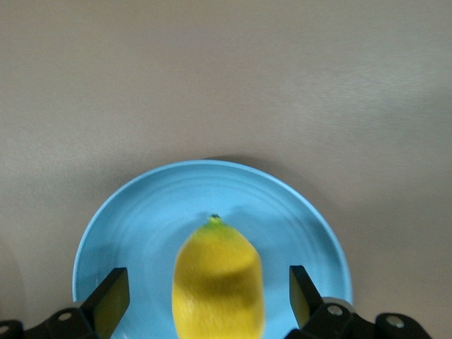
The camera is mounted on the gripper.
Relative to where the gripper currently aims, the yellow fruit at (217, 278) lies 0.5 centimetres right and 0.0 centimetres down.
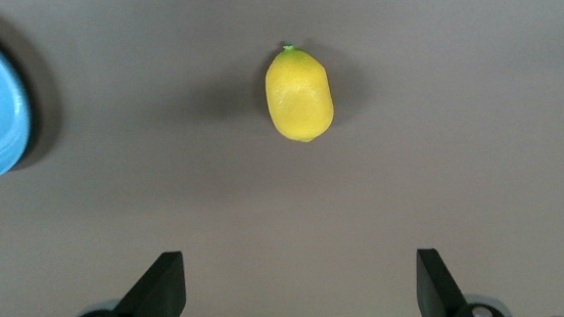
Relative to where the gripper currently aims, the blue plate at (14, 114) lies 30.7 centimetres left and 2.9 centimetres up.
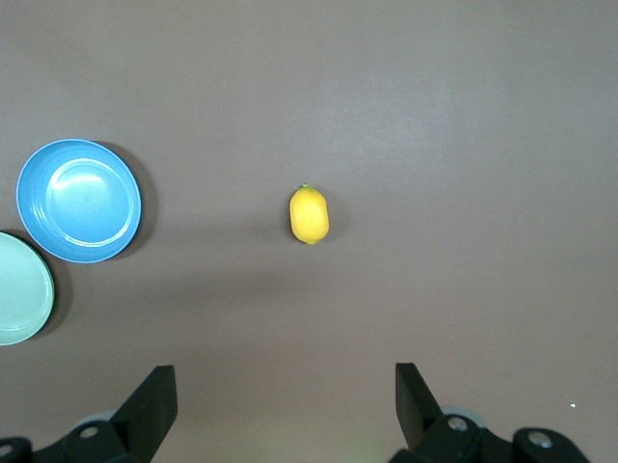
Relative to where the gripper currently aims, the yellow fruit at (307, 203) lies 0.9 centimetres right and 5.8 centimetres up.
